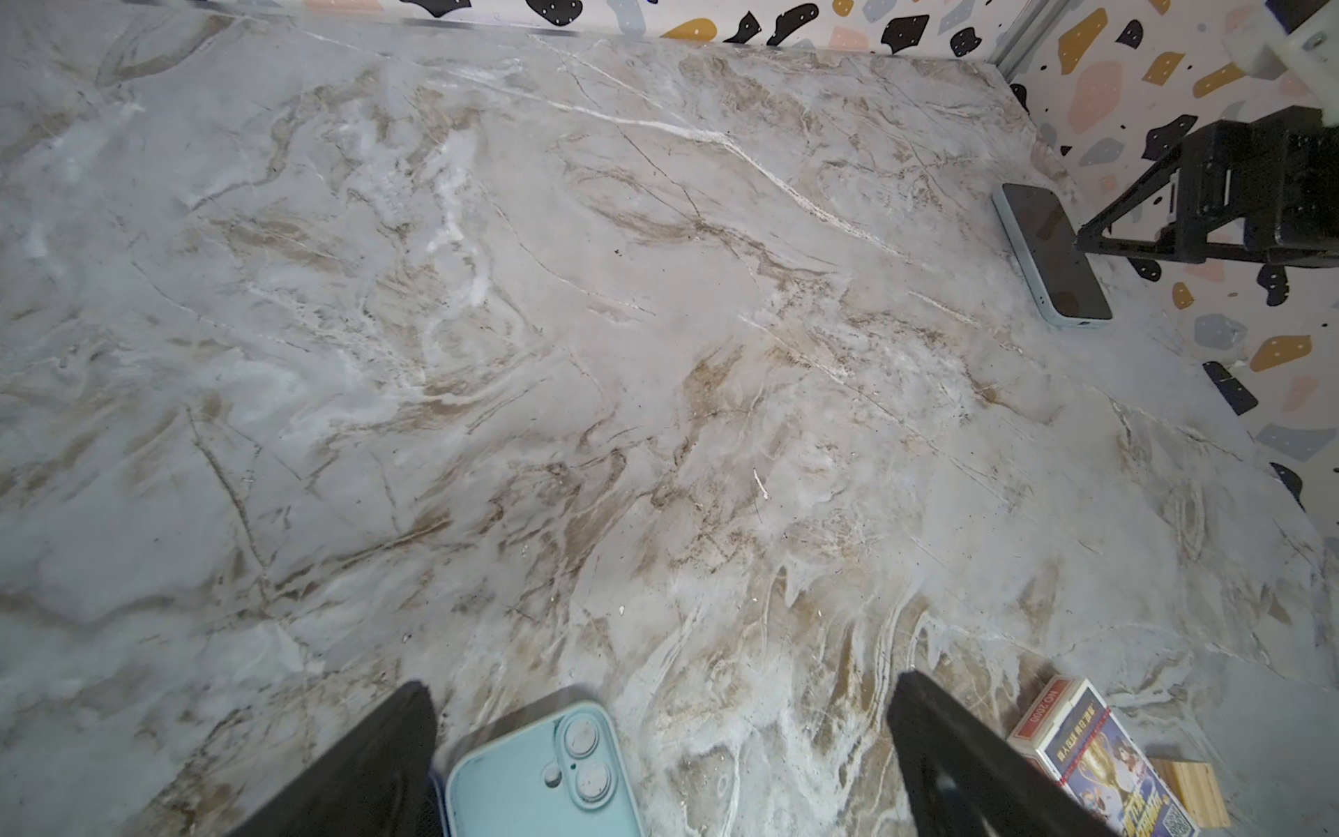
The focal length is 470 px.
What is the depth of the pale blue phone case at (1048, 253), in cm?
44.6
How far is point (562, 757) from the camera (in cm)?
21.9
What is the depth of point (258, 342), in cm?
25.5
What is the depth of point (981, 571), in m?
0.309
